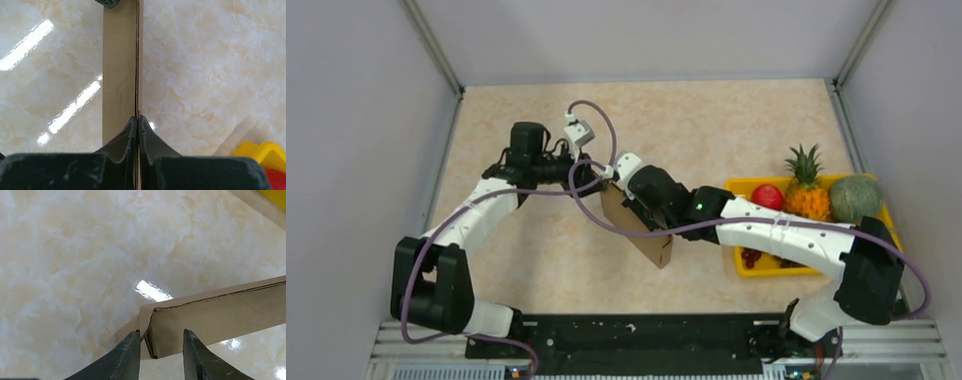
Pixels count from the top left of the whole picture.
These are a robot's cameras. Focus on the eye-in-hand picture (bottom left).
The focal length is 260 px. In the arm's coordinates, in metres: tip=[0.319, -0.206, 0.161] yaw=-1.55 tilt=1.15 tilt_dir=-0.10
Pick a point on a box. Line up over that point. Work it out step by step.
Box: at (234, 313)
Going straight down, the gripper lands at: (156, 338)
Error right in the picture ≈ 0.055 m
Error up in the picture ≈ 0.019 m
Picture right, in the arm's axes = (cos(yaw), sin(yaw)) = (cos(-1.55), sin(-1.55)) = (0.021, -1.000)
Picture up, in the arm's axes = (-sin(yaw), cos(yaw)) = (1.000, 0.021)
Move = error right × picture right + error up × picture up = 0.055 × (0.021, -1.000) + 0.019 × (1.000, 0.021) = (0.020, -0.055) m
Target = tip + move = (0.319, -0.206) + (0.020, -0.055) = (0.339, -0.261) m
Length of the move = √(0.020² + (-0.055)²) = 0.059 m
Lined up already (within 0.02 m)? 0.059 ≥ 0.02, so no
